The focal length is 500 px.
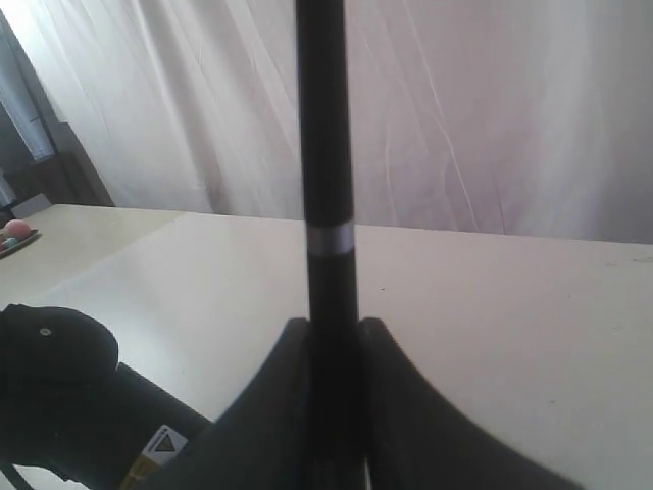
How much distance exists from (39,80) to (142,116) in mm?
829

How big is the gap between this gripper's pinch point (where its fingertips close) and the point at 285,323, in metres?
0.481

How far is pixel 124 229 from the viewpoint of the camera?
4.373 ft

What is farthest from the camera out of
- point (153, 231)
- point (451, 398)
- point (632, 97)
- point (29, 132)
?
point (29, 132)

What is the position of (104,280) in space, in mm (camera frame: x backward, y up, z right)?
(-967, -110, -422)

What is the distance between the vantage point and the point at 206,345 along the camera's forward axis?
602 millimetres

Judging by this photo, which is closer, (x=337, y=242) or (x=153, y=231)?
(x=337, y=242)

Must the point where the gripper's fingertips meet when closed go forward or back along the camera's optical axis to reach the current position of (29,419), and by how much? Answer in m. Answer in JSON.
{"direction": "forward", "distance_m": 0.127}

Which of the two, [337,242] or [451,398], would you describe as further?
[451,398]

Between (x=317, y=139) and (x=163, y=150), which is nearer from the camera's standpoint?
(x=317, y=139)

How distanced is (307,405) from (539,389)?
0.342 metres

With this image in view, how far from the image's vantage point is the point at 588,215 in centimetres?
62.0

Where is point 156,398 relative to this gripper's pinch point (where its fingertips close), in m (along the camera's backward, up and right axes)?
(-0.158, -0.063, -0.094)

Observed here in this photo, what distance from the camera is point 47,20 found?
1.591m

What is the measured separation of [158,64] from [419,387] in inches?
50.06

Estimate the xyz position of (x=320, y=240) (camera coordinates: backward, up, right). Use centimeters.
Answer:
(-9.2, -0.3, -0.1)

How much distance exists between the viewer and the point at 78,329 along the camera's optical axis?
275 millimetres

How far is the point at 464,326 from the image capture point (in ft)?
1.566

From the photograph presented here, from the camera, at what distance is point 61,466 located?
0.817 feet

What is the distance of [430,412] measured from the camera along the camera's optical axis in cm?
7.7

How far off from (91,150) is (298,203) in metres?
1.222

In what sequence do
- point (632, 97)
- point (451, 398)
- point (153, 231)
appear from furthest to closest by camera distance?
point (153, 231)
point (632, 97)
point (451, 398)

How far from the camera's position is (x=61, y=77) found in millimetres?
1774

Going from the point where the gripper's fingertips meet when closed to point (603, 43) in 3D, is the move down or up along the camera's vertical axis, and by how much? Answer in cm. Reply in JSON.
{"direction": "up", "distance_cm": 21.4}

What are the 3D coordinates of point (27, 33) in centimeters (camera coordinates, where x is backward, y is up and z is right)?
(-181.1, 67.6, -106.5)

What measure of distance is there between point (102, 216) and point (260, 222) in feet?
2.706

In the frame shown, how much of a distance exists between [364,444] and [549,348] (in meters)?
0.364
